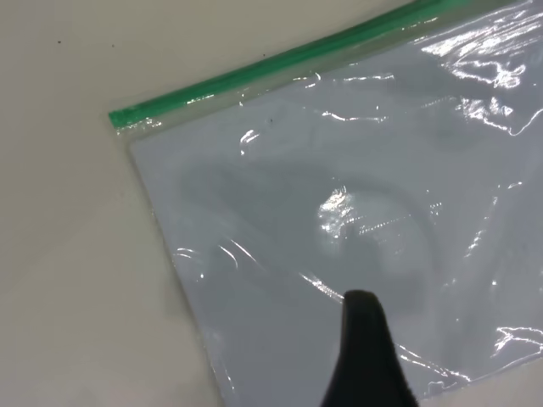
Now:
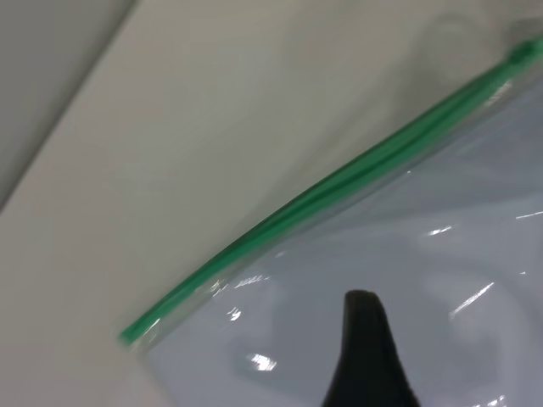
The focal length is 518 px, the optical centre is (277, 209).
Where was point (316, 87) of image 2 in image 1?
out of view
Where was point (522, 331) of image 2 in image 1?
[510, 245]
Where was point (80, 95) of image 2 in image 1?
out of view
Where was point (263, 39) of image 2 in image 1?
out of view
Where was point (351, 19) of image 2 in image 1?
out of view
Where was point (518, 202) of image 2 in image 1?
out of view
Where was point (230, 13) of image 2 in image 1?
out of view
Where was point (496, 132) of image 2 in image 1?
out of view
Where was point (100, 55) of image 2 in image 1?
out of view
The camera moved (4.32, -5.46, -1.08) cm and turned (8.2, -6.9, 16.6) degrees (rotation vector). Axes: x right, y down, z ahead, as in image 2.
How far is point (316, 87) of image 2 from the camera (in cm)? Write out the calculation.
Same point in image 1: out of view, so can't triangulate
Depth ≈ 36.1 cm
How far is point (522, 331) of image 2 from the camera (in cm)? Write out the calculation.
Same point in image 1: (510, 245)
Lens distortion: small
Corrected for the turn = (510, 245) rotated by (-8.2, 6.9, -16.6) degrees = (604, 241)
Shift in y = 241 - 331 = -90 px
Pixels from centre = 241 - 209 = 32 px
Depth = (focal length · move down - pixels from centre · move ahead) / shift = (518 · (-5.46) - 32 · (-1.08)) / (-90) = (-2828.28 - (-34.56)) / (-90) = -2793.72 / (-90) = 31.0 cm
